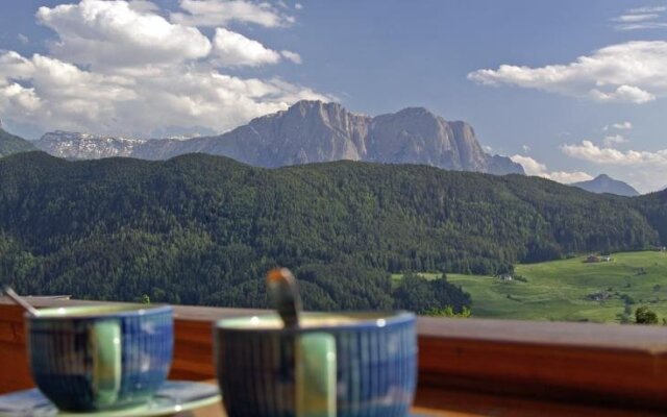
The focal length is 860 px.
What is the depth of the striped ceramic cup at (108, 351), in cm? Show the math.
Endpoints: (28, 354), (172, 354)
Physical span: about 16.8 cm
Span in the image = 172 - 28 = 144 px
Distance = focal length * physical span / span in the image = 860 * 16.8 / 144 = 100.3 cm
